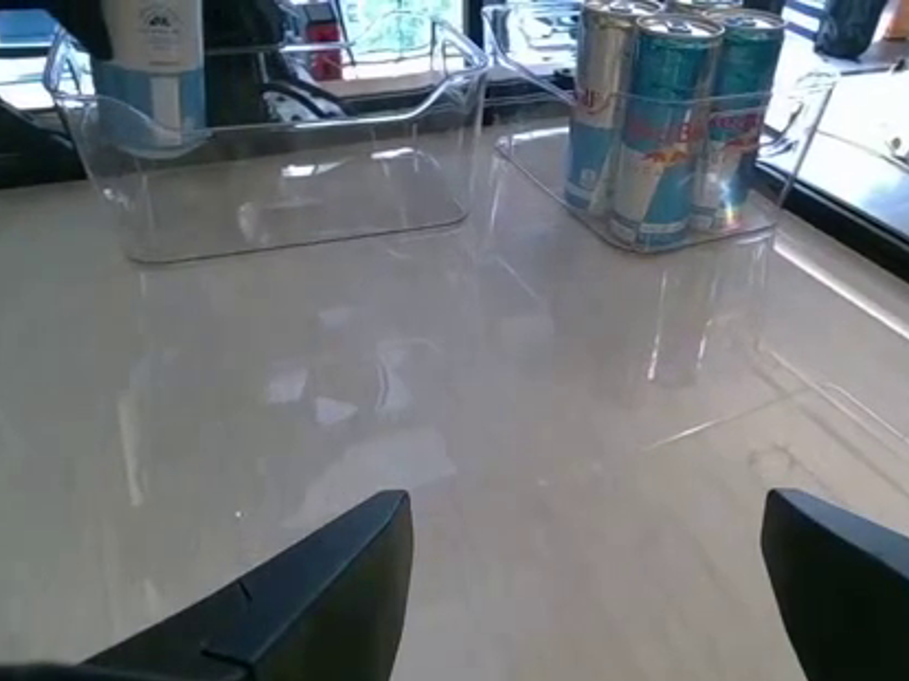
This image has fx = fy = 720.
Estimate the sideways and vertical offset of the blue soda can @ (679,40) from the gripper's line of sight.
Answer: Right by 75 mm / up by 104 mm.
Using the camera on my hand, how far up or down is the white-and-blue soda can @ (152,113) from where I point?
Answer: Up by 66 mm.
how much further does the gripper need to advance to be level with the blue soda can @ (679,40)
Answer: 356 mm.
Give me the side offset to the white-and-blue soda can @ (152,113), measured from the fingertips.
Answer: Left by 237 mm.
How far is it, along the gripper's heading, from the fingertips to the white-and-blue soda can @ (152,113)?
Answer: 361 mm.
